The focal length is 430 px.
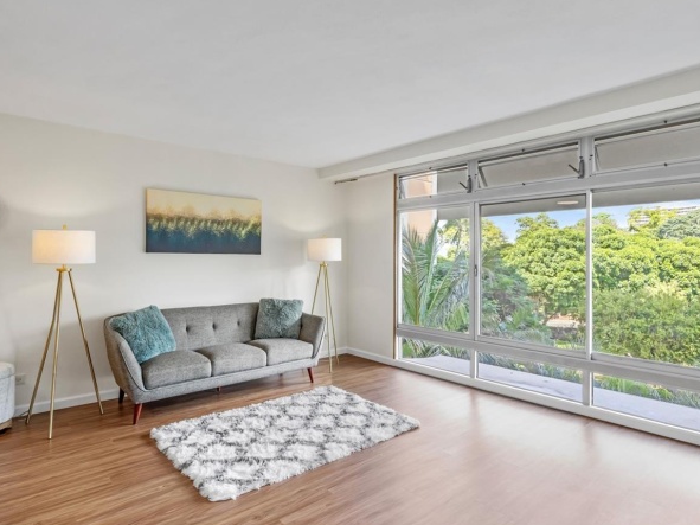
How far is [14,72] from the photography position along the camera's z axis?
10.1 ft

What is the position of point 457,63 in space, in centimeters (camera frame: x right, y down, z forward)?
(69, -126, 270)

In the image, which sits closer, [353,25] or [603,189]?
[353,25]

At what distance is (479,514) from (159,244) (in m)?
3.99

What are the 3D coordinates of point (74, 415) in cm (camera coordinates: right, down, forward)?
(-244, 136, 402)

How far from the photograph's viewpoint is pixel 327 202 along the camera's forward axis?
20.5ft

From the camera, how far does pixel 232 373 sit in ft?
14.1

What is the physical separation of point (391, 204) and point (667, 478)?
13.3 feet

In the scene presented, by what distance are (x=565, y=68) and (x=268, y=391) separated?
3912mm

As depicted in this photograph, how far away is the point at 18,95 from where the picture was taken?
11.5 ft

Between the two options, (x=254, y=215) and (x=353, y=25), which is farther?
(x=254, y=215)

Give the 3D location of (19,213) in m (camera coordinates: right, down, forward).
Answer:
(-2.91, -0.43, 4.05)

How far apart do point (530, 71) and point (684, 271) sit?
203 cm

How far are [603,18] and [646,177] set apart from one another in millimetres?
1791

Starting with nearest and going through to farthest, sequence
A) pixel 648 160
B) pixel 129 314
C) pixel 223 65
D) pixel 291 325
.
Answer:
pixel 223 65 → pixel 648 160 → pixel 129 314 → pixel 291 325

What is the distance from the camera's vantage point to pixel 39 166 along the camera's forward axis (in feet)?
13.6

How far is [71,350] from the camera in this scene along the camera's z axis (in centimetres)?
429

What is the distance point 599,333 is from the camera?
12.3ft

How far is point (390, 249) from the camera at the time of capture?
18.9 ft

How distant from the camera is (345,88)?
10.4ft

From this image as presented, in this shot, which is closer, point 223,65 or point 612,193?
point 223,65

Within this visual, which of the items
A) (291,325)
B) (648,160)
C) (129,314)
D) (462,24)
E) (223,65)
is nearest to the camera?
(462,24)

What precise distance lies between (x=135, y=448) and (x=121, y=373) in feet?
2.58
